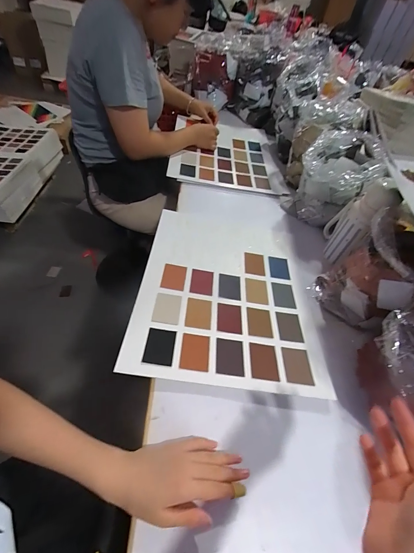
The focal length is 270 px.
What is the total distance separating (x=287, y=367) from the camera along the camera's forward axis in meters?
0.468

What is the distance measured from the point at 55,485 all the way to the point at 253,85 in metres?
1.364

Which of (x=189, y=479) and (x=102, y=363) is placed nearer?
(x=189, y=479)

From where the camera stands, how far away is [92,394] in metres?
1.239

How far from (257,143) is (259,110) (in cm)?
19.0

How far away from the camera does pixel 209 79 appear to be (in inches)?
46.13

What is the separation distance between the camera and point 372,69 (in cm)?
175.1

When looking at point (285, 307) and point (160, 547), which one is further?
point (285, 307)

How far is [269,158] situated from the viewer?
1001 millimetres

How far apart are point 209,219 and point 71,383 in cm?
102.9

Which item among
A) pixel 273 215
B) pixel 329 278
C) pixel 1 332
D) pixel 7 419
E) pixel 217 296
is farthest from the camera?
pixel 1 332

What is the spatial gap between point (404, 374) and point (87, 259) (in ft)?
4.931

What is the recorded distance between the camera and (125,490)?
316 millimetres

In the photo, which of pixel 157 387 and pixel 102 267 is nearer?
pixel 157 387

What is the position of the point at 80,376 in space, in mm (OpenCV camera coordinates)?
(-584, 461, 1251)

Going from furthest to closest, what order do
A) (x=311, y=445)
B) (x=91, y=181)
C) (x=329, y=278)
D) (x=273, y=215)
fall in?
(x=91, y=181) → (x=273, y=215) → (x=329, y=278) → (x=311, y=445)

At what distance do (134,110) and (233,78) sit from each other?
696 millimetres

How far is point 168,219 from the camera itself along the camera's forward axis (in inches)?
26.52

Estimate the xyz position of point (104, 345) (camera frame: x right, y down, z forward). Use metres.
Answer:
(-0.491, 0.329, 1.304)

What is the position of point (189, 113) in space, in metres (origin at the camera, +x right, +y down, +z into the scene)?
(-0.071, -0.665, 1.111)

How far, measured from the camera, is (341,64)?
1731mm

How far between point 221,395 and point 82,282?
1.194m

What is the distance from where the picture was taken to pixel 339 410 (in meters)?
0.448
